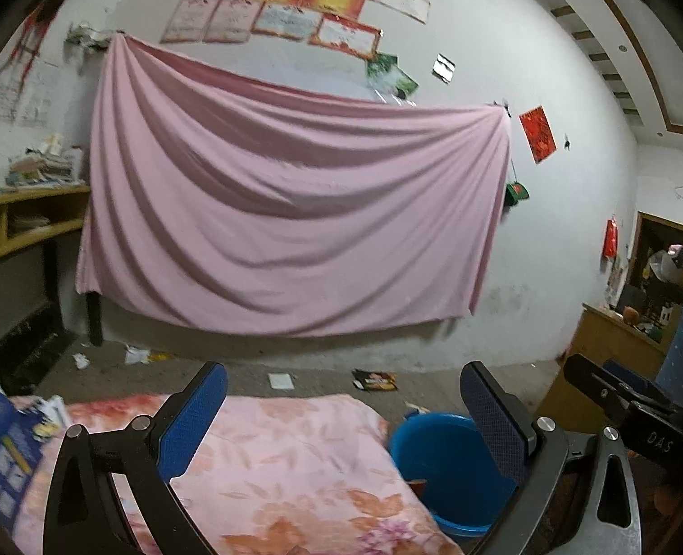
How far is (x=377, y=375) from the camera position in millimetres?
1327

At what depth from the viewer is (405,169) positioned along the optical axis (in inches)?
41.30

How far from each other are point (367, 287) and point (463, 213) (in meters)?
0.56

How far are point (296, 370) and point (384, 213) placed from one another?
2.624 ft

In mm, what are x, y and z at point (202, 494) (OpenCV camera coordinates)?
(-137, 212, 182)

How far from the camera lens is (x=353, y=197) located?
3.363ft

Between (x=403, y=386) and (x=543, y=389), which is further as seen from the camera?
(x=543, y=389)

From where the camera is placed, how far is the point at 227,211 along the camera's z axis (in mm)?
912

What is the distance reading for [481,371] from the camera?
92 mm

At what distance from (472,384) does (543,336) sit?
2.32 metres

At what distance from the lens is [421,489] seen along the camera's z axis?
0.45 metres

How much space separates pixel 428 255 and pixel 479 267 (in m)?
0.30

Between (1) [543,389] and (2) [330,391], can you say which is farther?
(1) [543,389]

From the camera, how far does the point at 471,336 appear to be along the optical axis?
148.4 cm

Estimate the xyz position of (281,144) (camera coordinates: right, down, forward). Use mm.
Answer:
(-213, -476, 891)

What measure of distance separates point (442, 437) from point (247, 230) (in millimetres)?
877

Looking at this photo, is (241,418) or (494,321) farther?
(494,321)

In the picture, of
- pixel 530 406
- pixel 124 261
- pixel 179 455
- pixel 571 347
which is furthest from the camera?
pixel 530 406

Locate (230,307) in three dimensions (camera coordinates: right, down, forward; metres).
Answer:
(-0.409, 0.107, 0.960)

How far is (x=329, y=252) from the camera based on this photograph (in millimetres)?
1058

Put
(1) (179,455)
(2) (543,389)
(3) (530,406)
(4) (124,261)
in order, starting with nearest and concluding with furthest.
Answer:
(1) (179,455) < (4) (124,261) < (3) (530,406) < (2) (543,389)

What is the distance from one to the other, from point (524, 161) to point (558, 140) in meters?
0.51

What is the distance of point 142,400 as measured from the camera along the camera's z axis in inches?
10.48
